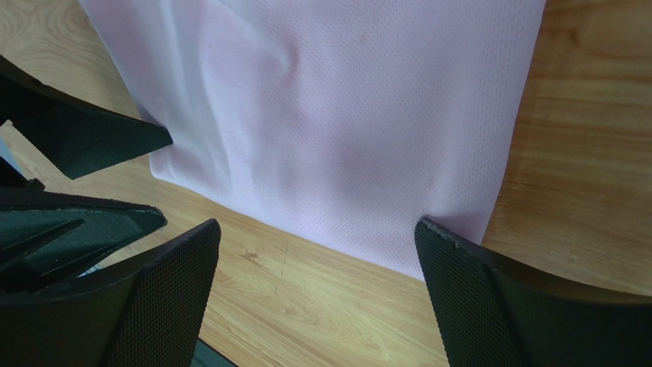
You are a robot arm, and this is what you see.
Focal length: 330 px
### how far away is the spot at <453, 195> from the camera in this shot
13.4cm

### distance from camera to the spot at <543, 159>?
11.3cm

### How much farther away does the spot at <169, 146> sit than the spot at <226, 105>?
5.9cm

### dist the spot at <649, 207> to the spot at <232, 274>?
27.2cm

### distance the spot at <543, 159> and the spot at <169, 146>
23.1cm

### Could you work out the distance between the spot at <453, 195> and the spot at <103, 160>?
23.1cm

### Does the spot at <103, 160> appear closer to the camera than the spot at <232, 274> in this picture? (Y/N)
Y

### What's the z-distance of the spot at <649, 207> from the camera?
10.2cm

